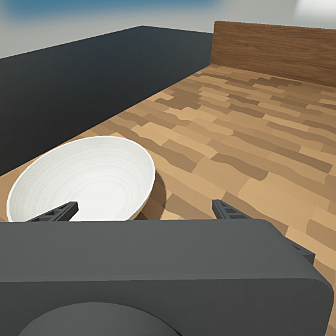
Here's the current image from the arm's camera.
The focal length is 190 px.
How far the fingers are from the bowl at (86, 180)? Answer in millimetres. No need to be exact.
234 mm

